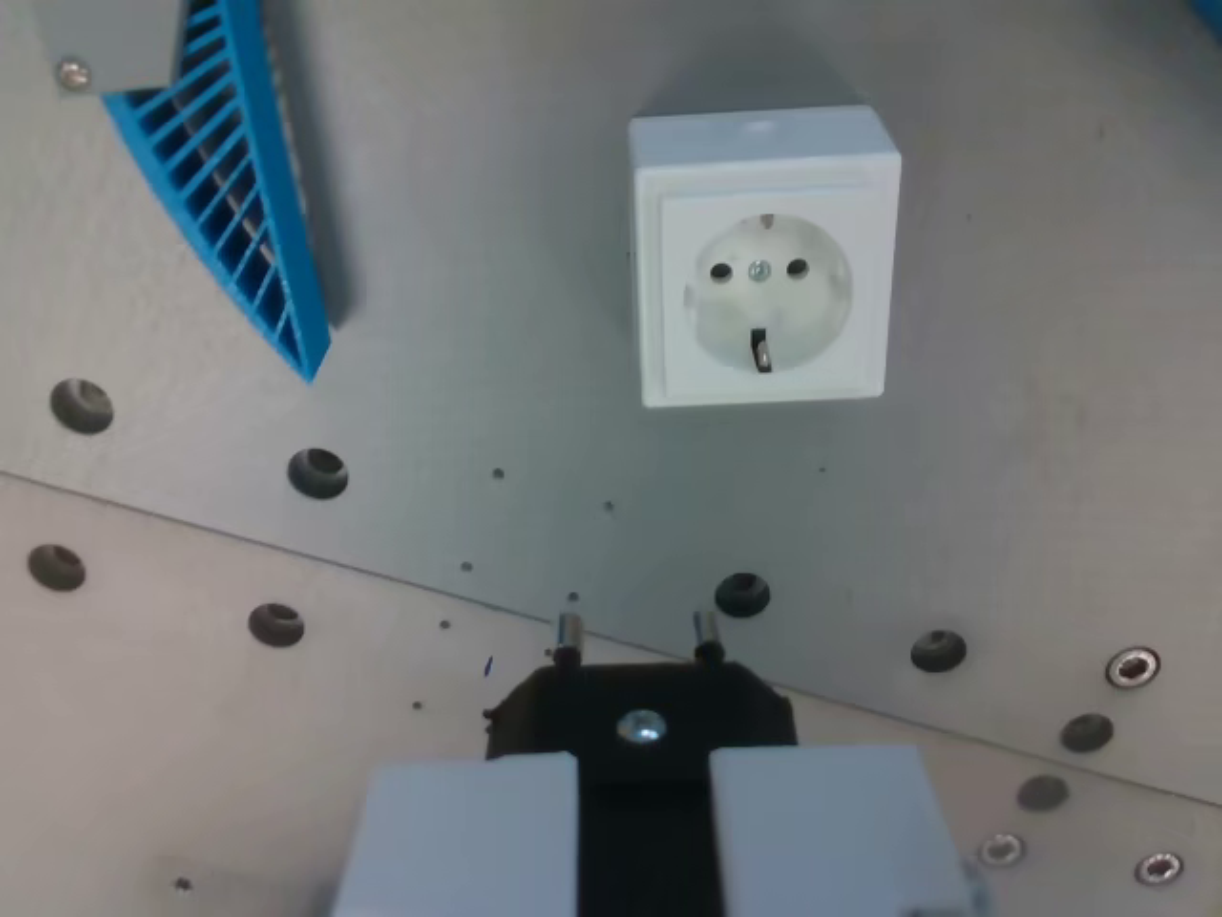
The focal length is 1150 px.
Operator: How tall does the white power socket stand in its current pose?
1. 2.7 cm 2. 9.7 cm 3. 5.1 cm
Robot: 3
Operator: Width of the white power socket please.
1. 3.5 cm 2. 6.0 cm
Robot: 2
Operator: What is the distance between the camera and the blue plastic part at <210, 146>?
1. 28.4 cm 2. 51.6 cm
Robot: 1
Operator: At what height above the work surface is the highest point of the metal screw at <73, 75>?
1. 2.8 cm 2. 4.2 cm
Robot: 2
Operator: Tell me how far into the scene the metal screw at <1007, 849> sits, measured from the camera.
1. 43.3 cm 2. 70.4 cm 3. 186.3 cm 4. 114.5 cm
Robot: 1
